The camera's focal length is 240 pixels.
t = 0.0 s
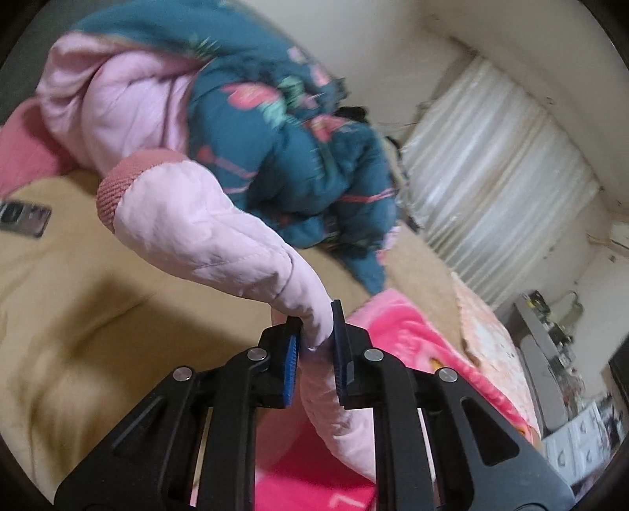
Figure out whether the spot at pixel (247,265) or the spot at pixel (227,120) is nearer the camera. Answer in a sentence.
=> Of the two, the spot at pixel (227,120) and the spot at pixel (247,265), the one nearest the camera is the spot at pixel (247,265).
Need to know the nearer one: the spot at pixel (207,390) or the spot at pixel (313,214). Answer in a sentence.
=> Between the spot at pixel (207,390) and the spot at pixel (313,214), the one closer to the camera is the spot at pixel (207,390).
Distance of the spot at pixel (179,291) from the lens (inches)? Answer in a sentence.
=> From the look of it, the spot at pixel (179,291) is 12.7 inches from the camera.
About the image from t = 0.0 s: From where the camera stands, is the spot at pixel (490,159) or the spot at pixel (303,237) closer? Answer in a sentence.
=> Between the spot at pixel (303,237) and the spot at pixel (490,159), the nearer to the camera turns out to be the spot at pixel (303,237).
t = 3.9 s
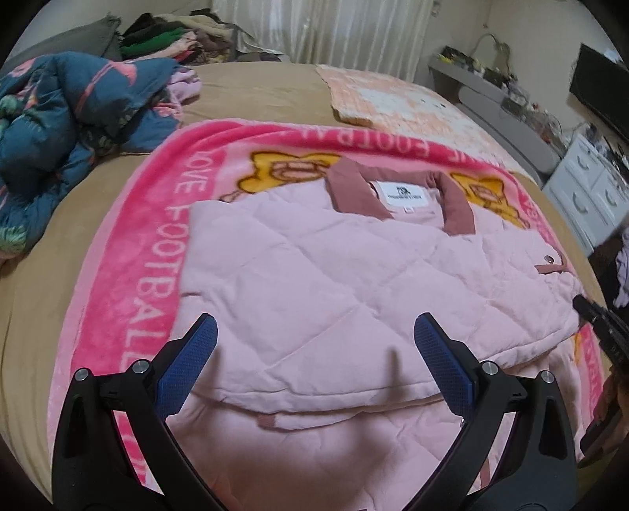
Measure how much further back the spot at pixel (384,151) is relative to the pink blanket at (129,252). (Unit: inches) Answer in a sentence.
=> The additional distance from the camera to the spot at pixel (384,151), beyond the pink blanket at (129,252), is 6.9 inches.
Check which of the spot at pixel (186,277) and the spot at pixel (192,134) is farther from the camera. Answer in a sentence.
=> Between the spot at pixel (186,277) and the spot at pixel (192,134), the greater distance from the camera belongs to the spot at pixel (192,134).
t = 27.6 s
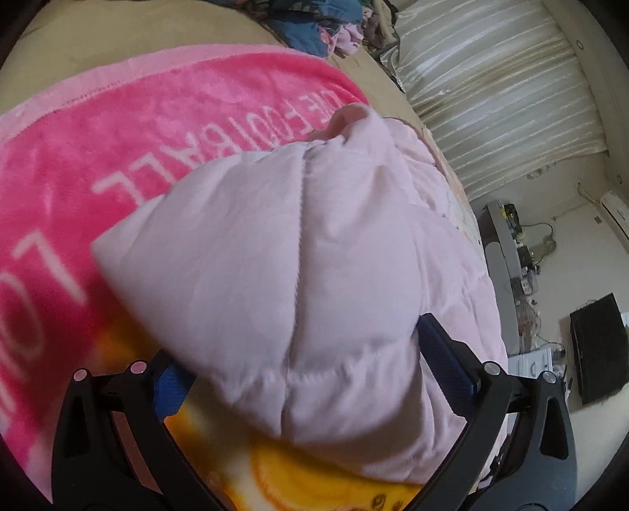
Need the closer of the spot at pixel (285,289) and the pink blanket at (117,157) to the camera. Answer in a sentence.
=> Of the spot at pixel (285,289) and the pink blanket at (117,157), nearest the camera position is the spot at pixel (285,289).
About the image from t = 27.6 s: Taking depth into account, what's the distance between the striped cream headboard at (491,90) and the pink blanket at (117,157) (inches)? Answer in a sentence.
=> Measured point to point, the striped cream headboard at (491,90) and the pink blanket at (117,157) are 105.7 inches apart.
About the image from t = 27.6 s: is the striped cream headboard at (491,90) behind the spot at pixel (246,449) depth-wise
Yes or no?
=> yes
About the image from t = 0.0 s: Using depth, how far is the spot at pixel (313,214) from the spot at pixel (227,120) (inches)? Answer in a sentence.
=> The Euclidean distance from the spot at pixel (313,214) to the spot at pixel (227,120) measures 11.8 inches.
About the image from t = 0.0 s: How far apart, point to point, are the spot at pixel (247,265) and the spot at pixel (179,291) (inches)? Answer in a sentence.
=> A straight line from the spot at pixel (247,265) to the spot at pixel (179,291) would be 12.4 inches long.
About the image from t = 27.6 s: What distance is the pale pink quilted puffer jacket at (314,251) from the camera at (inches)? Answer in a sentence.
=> The pale pink quilted puffer jacket at (314,251) is at a depth of 2.6 inches.
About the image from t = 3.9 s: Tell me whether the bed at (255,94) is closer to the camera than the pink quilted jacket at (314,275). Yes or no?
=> no
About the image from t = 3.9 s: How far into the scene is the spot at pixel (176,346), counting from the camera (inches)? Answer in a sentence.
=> The spot at pixel (176,346) lies at roughly 3.1 inches from the camera.
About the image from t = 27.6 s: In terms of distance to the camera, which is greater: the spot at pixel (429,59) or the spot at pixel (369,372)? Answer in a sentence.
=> From the camera's viewpoint, the farther of the spot at pixel (429,59) and the spot at pixel (369,372) is the spot at pixel (429,59).
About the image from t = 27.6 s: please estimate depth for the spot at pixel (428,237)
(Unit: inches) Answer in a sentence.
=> The spot at pixel (428,237) is at a depth of 5.0 inches.
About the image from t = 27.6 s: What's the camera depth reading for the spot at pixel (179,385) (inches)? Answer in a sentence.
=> The estimated depth of the spot at pixel (179,385) from the camera is 2.7 inches.
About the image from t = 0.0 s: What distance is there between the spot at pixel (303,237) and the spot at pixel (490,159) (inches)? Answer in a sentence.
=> The straight-line distance between the spot at pixel (303,237) and the spot at pixel (490,159) is 97.7 inches.
